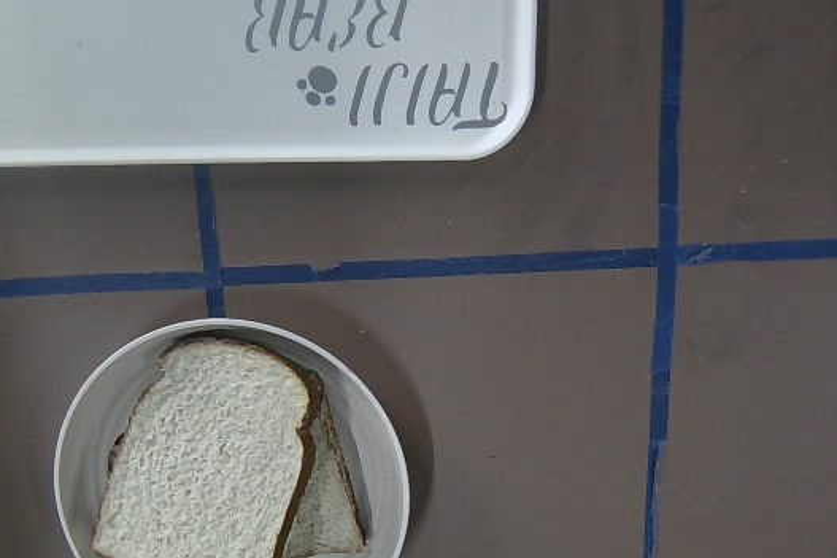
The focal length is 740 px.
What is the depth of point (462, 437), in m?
0.421
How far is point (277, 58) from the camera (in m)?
0.378
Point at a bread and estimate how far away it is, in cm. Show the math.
Location: (215, 457)
Edge pixels: (121, 443), (303, 493)
Size in the image = √((303 - 121)² + (493 - 443)²) = 189 px
Actual size ≈ 10.4 cm
Distance from the camera = focal length × actual size / size in the image = 740 × 10.4 / 189 = 40.7 cm
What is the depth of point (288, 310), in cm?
41.1
